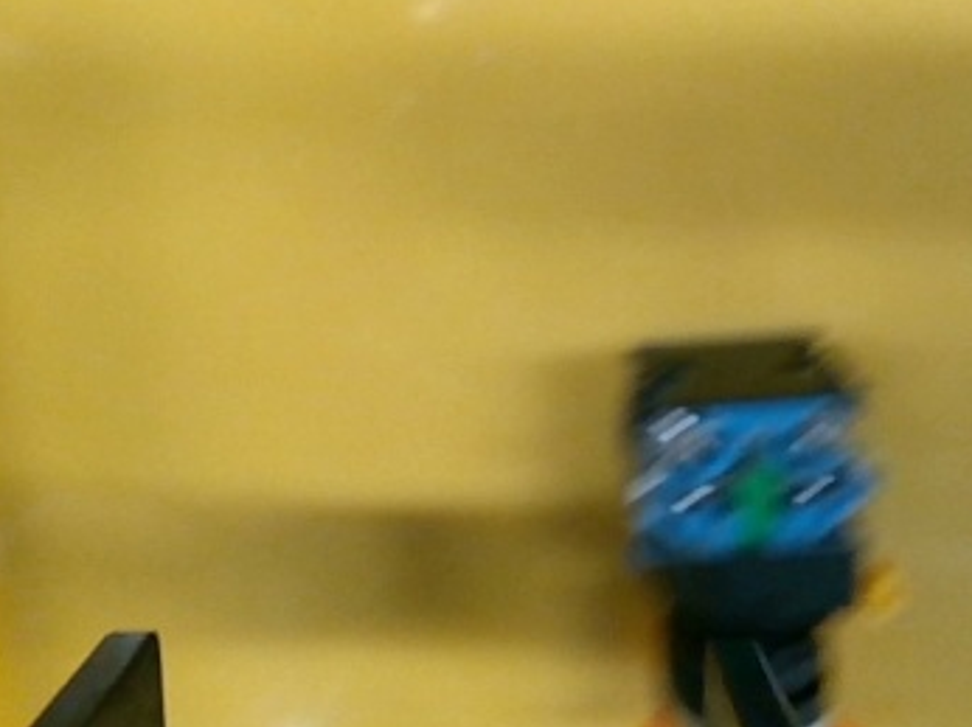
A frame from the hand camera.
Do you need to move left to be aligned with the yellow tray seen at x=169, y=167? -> Yep
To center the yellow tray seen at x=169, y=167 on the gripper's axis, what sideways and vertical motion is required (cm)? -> 4.5 centimeters left and 7.7 centimeters up
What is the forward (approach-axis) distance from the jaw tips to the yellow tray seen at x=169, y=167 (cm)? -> 2.3 centimeters
